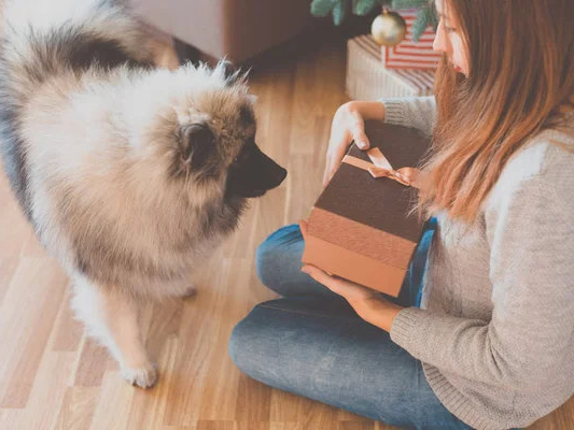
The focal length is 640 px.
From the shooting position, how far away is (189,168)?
3.62 feet

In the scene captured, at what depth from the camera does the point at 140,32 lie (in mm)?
1572

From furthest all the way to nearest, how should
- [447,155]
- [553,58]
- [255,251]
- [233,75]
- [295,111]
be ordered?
[295,111] → [255,251] → [233,75] → [447,155] → [553,58]

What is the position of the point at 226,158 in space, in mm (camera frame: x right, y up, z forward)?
(-109, 102, 1161)

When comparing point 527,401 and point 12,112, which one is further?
point 12,112

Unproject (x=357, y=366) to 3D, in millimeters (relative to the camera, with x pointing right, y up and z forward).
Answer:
(138, -297, 1261)

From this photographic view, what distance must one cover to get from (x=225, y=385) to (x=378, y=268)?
0.61 m

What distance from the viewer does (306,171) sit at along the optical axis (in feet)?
6.52

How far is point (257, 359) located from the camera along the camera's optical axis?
1.38 metres

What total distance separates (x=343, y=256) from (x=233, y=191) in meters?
0.29

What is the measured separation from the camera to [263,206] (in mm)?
1887

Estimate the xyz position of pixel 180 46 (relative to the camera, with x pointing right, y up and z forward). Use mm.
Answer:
(-387, 612, 2336)

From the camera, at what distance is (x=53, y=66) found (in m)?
1.32

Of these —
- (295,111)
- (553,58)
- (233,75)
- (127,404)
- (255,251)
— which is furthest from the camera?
(295,111)

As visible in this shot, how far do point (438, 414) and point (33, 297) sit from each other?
108 cm

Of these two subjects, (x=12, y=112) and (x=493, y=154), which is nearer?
(x=493, y=154)

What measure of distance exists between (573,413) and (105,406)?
3.40 ft

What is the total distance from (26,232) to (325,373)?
1.02 m

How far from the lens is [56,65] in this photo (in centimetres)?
131

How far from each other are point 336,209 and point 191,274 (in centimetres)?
52

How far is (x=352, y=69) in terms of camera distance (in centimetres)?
217

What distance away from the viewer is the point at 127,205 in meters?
1.15

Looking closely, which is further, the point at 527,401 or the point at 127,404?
the point at 127,404
